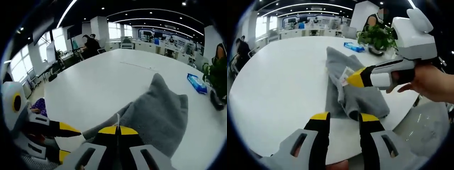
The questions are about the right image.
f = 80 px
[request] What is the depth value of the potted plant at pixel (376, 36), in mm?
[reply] 502 mm
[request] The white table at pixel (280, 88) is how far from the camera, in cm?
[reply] 17.3 cm
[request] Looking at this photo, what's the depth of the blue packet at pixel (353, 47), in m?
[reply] 0.570 m
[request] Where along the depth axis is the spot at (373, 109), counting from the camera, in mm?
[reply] 183 mm
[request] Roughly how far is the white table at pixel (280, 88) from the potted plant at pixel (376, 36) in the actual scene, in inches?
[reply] 27.3 in
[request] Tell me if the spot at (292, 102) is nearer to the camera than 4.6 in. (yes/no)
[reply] no
